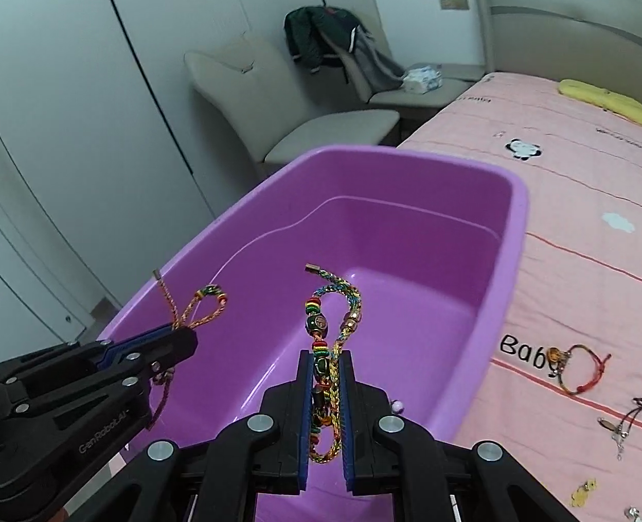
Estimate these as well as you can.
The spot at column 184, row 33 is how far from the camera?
843 millimeters
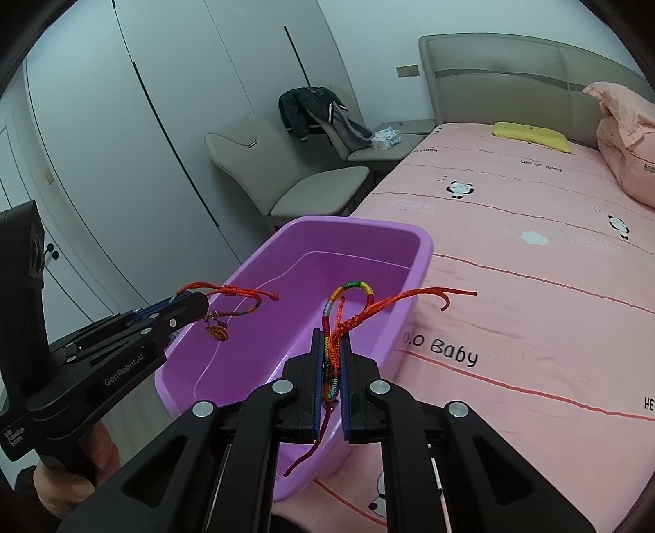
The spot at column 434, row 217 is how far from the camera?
617 millimeters
